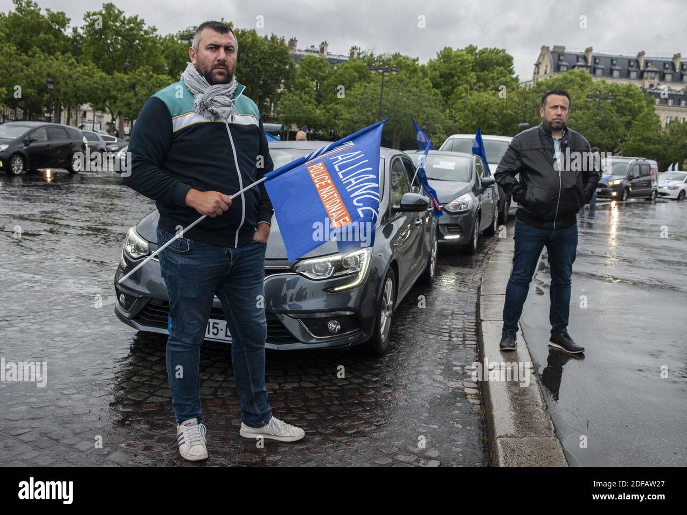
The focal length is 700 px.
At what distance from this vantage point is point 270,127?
12.8 meters

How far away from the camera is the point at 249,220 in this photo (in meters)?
3.35

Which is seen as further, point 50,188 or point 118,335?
point 50,188

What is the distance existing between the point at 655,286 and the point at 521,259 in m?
3.98

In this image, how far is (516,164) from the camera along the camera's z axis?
539 centimetres

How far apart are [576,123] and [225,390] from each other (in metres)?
55.4

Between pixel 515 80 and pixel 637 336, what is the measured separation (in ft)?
255

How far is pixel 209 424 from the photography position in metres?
3.94

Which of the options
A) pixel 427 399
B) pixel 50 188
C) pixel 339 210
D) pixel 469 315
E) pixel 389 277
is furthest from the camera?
pixel 50 188

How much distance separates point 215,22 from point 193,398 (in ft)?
5.95

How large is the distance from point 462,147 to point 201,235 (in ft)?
48.9

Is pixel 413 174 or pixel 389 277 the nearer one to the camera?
pixel 389 277

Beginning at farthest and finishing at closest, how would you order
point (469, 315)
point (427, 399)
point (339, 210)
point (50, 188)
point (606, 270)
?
point (50, 188), point (606, 270), point (469, 315), point (427, 399), point (339, 210)

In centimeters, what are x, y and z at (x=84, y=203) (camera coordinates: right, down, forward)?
(-535, -111, 1448)

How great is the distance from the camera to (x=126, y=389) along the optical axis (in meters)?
4.39

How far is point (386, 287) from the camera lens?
544 cm

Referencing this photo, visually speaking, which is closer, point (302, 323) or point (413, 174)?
point (302, 323)

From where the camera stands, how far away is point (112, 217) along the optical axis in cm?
1256

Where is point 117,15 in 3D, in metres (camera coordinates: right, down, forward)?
(-21.17, -22.71, 65.76)

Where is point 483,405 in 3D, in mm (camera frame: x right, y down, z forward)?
(889, 942, 4456)

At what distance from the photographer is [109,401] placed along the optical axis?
4.17 m

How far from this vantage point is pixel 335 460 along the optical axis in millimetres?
3558

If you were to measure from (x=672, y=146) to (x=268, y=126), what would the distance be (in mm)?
72340
